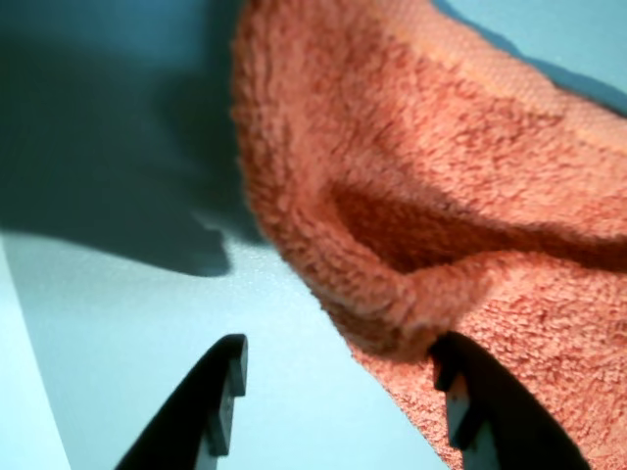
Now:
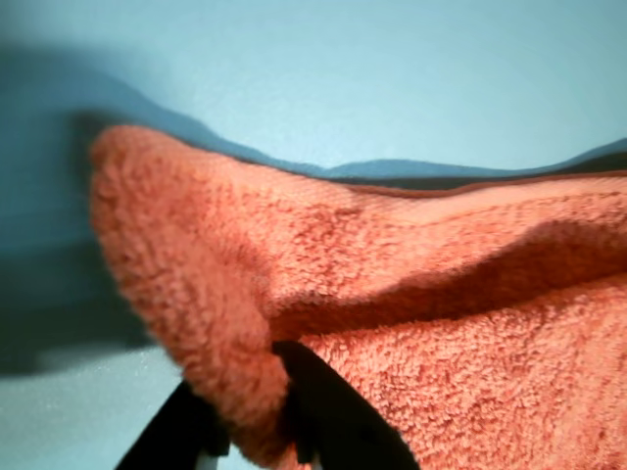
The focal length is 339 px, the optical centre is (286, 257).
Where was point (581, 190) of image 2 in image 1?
out of view
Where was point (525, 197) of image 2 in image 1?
out of view
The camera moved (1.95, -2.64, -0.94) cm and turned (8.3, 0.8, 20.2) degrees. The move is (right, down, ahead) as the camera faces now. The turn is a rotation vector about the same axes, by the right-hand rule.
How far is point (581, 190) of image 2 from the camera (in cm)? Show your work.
In image 1: out of view, so can't triangulate
Depth by eye: about 11.1 cm
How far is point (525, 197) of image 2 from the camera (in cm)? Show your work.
In image 1: out of view, so can't triangulate
Depth by eye: about 10.9 cm
